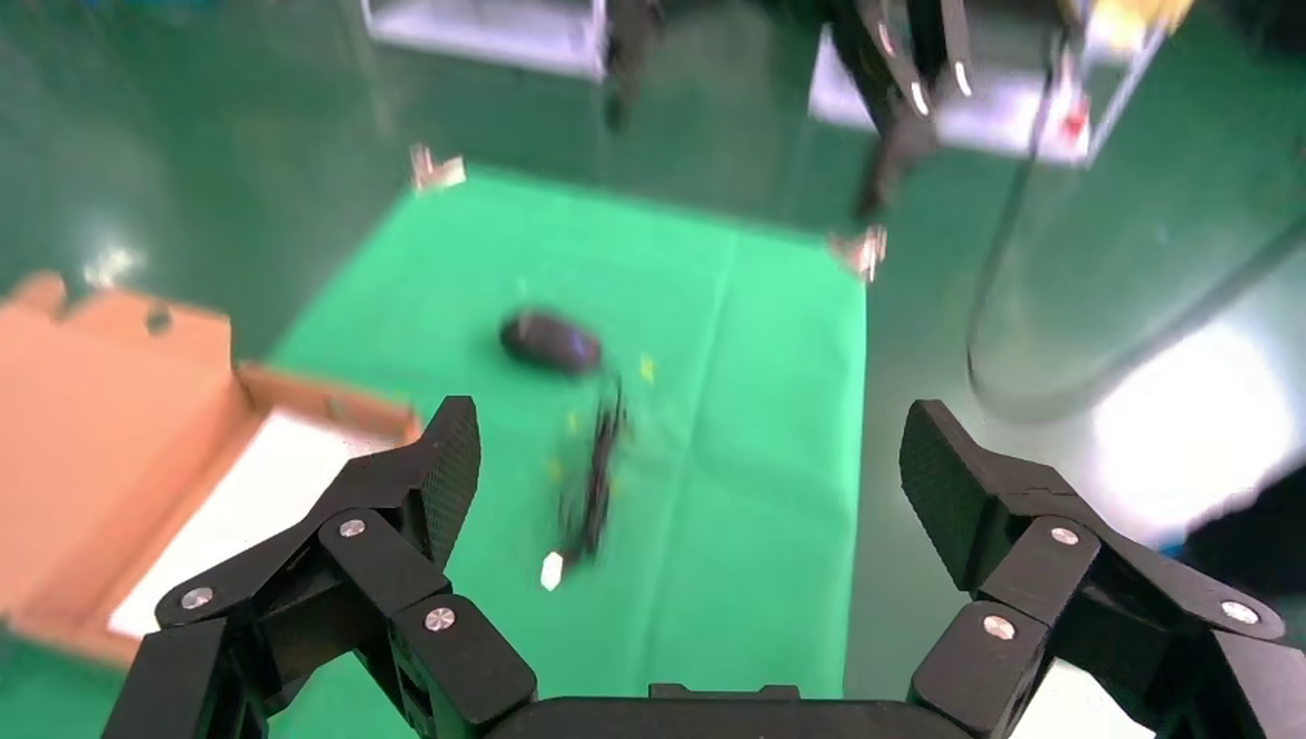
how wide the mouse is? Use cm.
5.2

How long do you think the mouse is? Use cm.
10.0

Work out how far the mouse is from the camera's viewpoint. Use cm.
63.3

